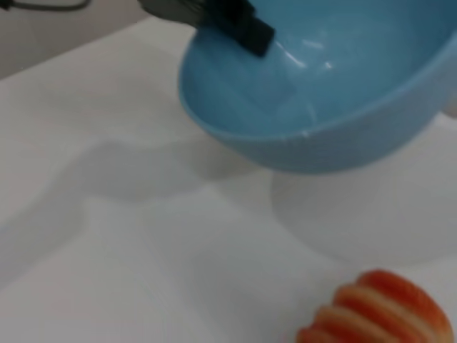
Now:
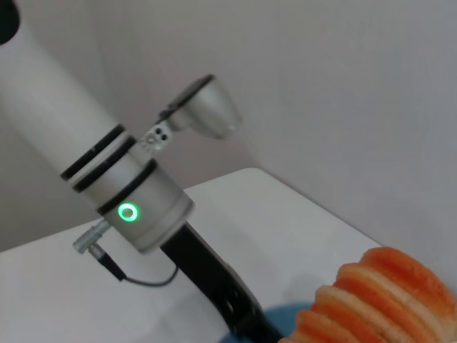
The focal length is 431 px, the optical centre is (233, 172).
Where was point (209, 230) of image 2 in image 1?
[134, 73]
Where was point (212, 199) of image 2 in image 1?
[134, 40]
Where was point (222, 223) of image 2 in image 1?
[150, 64]
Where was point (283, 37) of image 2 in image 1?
out of view
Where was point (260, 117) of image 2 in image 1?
out of view
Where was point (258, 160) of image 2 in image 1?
out of view
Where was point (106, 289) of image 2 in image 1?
[1, 156]
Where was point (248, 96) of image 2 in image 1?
out of view
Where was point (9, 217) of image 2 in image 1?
out of view
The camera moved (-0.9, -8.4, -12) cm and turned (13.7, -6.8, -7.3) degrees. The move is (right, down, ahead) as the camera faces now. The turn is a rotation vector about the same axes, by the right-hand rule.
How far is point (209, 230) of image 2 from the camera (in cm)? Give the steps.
Same point in image 1: (134, 73)
Lens distortion: small
Without the rotation = (134, 73) rotated by (-13.7, 6.8, 7.3) degrees = (195, 170)
Disparity in y = 170 − 230 = -60 px
Pixels from centre = 170 − 172 = -2 px
Depth = (focal length × move down − pixels from centre × move ahead) ÷ disparity = (431 × (-8.4) − (-2) × (-12)) ÷ (-60) = (-3620.4 − 24) ÷ (-60) = -3644.4 ÷ (-60) = 60.7 cm
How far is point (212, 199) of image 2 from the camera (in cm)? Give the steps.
Same point in image 1: (134, 40)
Lens distortion: small
Without the rotation = (134, 40) rotated by (-13.7, 6.8, 7.3) degrees = (200, 141)
Disparity in y = 141 − 199 = -58 px
Pixels from centre = 141 − 172 = -31 px
Depth = (focal length × move down − pixels from centre × move ahead) ÷ disparity = (431 × (-8.4) − (-31) × (-12)) ÷ (-58) = (-3620.4 − 372) ÷ (-58) = -3992.4 ÷ (-58) = 68.8 cm
